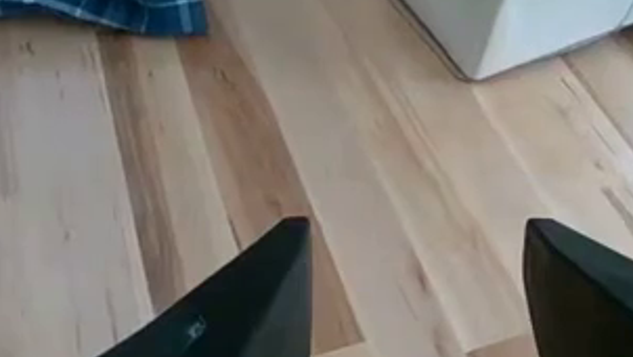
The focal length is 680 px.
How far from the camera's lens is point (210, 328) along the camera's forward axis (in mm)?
70

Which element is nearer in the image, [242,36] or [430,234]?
[430,234]

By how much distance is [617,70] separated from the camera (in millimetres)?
480

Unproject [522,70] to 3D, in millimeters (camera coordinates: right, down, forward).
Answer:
(144, -76, 460)

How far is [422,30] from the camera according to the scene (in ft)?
1.526

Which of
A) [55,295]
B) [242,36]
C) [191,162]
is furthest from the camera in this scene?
[242,36]

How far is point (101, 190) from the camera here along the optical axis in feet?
1.135

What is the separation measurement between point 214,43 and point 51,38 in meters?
0.095

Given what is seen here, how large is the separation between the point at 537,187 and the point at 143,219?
0.726 ft

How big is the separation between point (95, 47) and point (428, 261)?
232 mm

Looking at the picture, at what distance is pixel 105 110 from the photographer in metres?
0.379

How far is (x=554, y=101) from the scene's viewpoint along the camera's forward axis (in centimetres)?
44.4

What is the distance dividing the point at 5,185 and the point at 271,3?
0.210 meters

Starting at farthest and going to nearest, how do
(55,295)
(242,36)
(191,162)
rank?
(242,36) > (191,162) > (55,295)

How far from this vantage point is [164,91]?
0.395m

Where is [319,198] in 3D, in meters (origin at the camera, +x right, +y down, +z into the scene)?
(0.002, 0.010, 0.364)

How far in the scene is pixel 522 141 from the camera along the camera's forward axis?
1.364 feet

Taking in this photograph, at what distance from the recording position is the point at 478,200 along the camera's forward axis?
0.380 m

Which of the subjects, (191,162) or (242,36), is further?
(242,36)

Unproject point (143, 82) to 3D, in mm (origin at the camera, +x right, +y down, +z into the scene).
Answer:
(-99, -56, 396)

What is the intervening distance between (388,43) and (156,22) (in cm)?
15.2

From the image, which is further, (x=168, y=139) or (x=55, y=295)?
(x=168, y=139)
